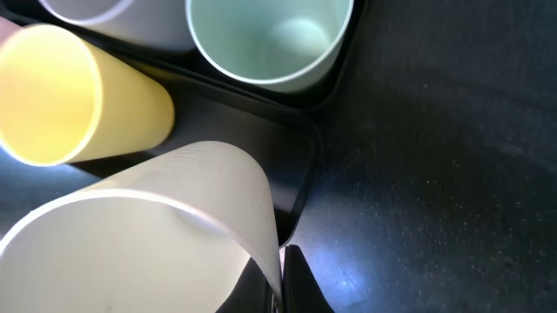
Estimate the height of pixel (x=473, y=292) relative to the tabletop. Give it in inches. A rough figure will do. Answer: 0
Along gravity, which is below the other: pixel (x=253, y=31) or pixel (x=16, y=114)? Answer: pixel (x=253, y=31)
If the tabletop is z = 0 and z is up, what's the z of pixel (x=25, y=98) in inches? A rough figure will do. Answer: 3
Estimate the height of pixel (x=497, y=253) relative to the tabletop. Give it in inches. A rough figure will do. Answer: 0
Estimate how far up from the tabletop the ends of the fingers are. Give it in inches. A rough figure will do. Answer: 4
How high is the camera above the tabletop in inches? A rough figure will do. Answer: 8
